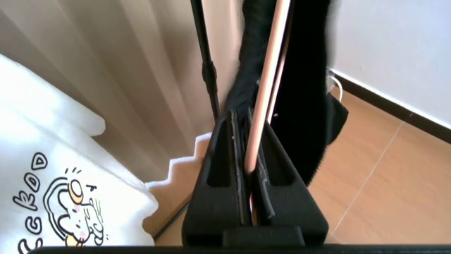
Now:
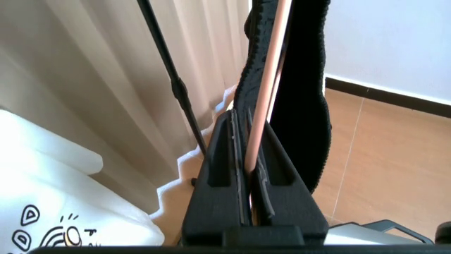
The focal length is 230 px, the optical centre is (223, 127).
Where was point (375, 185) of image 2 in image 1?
[388, 216]
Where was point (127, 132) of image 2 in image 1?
[150, 101]
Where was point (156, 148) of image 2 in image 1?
[175, 121]
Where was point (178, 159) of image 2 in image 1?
[197, 137]
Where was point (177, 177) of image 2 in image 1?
[191, 154]
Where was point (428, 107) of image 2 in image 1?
out of view
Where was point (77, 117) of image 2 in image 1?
[104, 75]
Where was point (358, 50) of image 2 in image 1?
[413, 68]
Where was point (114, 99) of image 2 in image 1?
[144, 65]
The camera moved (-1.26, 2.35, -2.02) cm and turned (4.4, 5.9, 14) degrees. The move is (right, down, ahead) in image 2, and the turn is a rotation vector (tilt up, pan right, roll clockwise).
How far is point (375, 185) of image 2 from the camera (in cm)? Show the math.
Same point in image 1: (388, 216)
Lens distortion: small
Corrected for the turn = (388, 216) rotated by (-4.4, -5.9, -14) degrees = (376, 191)
Disparity in y = 191 − 185 = 6 px, too small to triangulate
Depth by eye ≈ 119.2 cm
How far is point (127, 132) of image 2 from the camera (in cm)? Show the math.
Same point in image 1: (150, 101)
Lens distortion: small
Corrected for the turn = (150, 101) rotated by (-4.4, -5.9, -14) degrees = (121, 140)
Disparity in y = 140 − 132 = 8 px, too small to triangulate
Depth by eye ≈ 81.2 cm
